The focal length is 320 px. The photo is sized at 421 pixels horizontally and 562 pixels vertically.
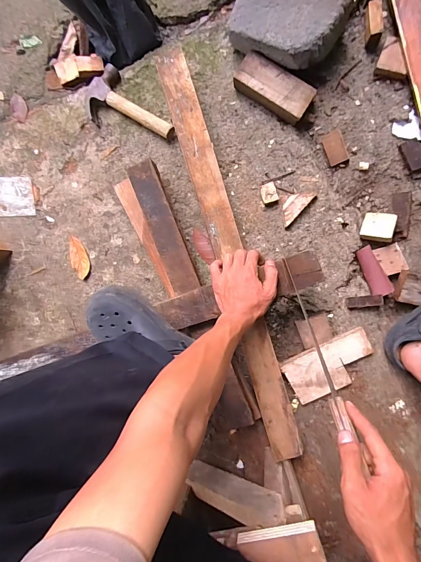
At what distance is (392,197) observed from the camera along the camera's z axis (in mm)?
621

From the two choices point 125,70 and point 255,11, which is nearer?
point 255,11

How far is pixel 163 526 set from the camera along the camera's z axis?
23.0 cm

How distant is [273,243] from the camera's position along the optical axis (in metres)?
0.665

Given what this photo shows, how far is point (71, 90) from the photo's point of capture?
746 millimetres

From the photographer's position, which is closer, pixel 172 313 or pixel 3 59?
pixel 172 313

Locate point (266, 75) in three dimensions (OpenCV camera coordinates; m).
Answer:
(0.108, -0.397, 0.611)

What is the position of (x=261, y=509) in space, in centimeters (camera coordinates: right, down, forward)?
(8.1, 36.6, 50.7)

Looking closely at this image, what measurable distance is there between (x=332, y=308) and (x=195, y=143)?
16.76 inches

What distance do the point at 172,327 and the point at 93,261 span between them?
286 millimetres

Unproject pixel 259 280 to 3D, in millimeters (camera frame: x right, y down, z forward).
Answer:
(83, -1, 531)

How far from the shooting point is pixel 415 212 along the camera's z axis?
62.5 cm

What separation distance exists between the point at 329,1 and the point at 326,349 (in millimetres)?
613

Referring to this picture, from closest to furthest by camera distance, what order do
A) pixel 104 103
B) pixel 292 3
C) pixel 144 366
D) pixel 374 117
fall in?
pixel 144 366, pixel 292 3, pixel 374 117, pixel 104 103

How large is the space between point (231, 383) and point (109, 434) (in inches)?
13.08

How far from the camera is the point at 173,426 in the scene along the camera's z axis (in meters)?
0.286

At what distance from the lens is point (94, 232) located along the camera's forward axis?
2.404ft

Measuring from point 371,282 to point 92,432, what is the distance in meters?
0.555

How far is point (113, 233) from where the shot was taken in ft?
2.378

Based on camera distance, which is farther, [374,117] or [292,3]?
[374,117]

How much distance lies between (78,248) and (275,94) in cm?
53.5

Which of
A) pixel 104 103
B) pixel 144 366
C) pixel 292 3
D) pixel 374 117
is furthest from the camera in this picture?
pixel 104 103

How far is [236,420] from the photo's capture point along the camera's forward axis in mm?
632
